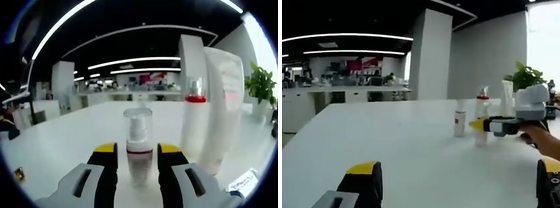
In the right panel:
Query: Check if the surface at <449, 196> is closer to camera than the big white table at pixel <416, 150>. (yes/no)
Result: yes
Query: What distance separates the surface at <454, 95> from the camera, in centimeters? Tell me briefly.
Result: Along the camera's viewing axis, the surface at <454, 95> is 392.4 cm out.
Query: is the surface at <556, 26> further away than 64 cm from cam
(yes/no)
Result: yes
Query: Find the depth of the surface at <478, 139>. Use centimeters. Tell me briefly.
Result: From the viewpoint of this photo, the surface at <478, 139> is 35.5 cm away.
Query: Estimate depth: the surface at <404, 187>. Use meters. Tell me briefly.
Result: Looking through the camera, the surface at <404, 187> is about 0.212 m away.
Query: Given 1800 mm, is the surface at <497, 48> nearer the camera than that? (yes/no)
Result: no
